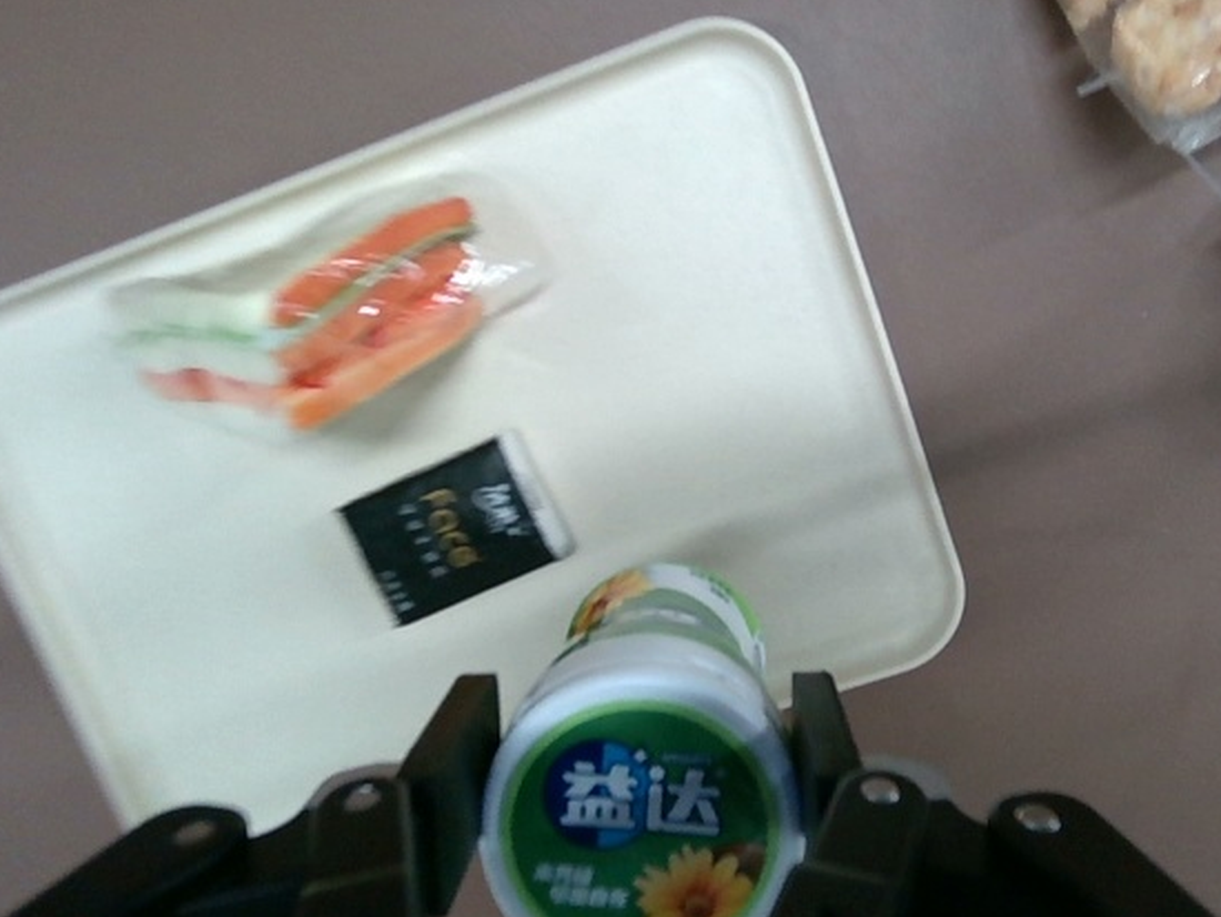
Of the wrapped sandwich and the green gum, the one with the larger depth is the wrapped sandwich.
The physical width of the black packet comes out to 0.068 metres.
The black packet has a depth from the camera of 0.329 metres.
